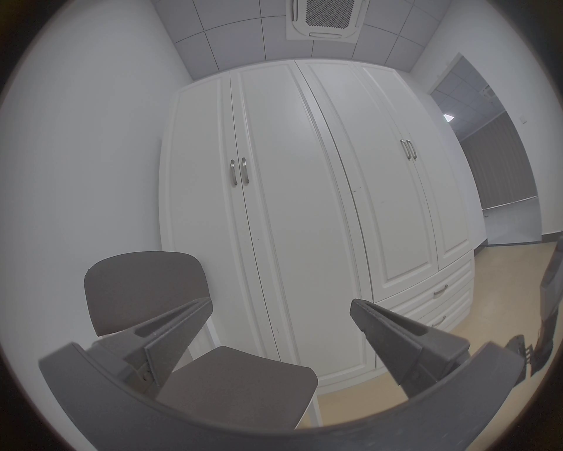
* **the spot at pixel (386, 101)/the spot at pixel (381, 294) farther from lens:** The spot at pixel (386, 101)
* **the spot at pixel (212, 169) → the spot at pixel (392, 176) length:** 755 mm
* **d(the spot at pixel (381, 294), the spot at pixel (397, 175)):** 501 mm
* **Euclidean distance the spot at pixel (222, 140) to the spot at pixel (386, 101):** 908 mm
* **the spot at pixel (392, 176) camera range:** 543 mm
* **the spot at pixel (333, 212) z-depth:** 532 mm
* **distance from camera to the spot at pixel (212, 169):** 560 mm
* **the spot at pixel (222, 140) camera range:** 573 mm
